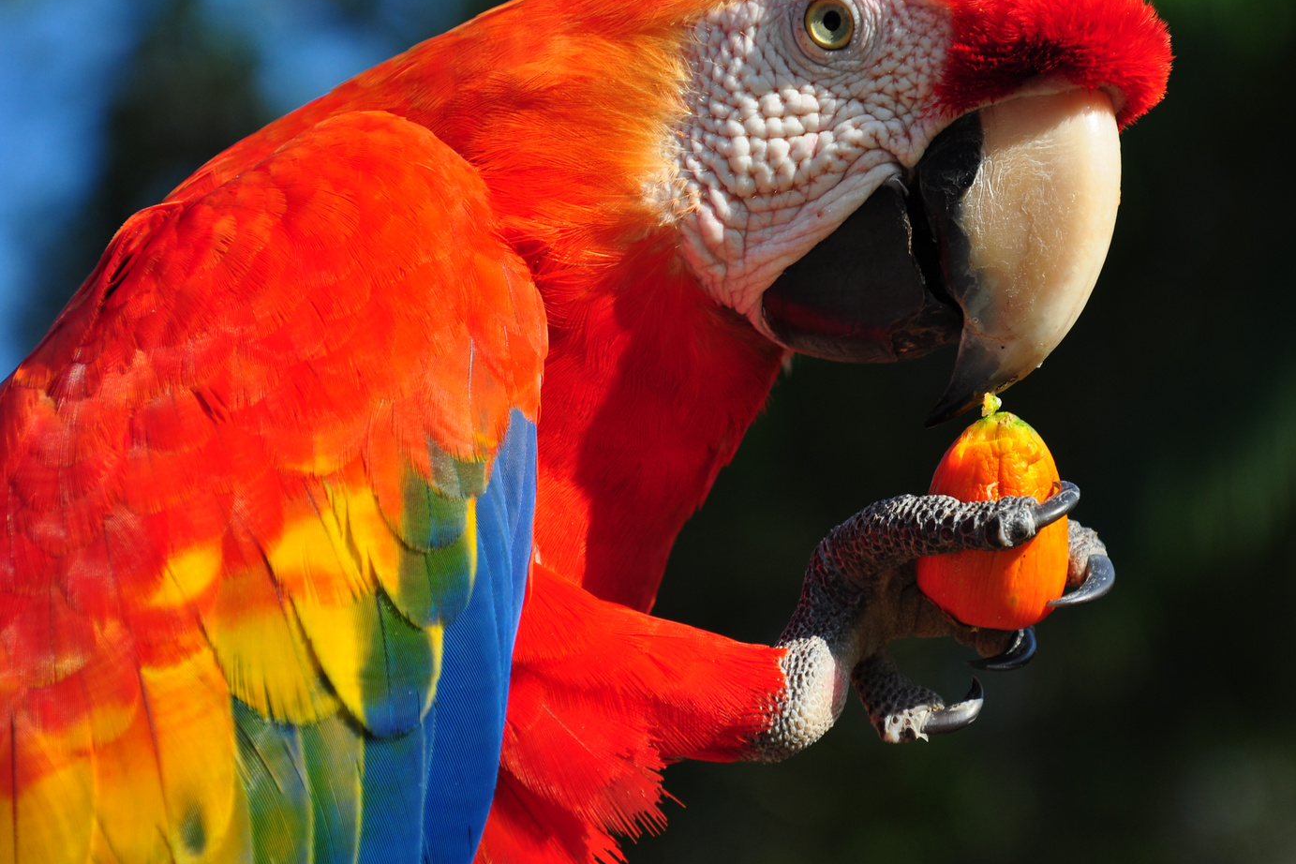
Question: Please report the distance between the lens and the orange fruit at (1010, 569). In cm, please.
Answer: 31.0 centimetres

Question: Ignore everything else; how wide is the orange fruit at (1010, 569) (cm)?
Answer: 2.5 centimetres

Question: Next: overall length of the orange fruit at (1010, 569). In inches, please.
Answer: 1.5 inches

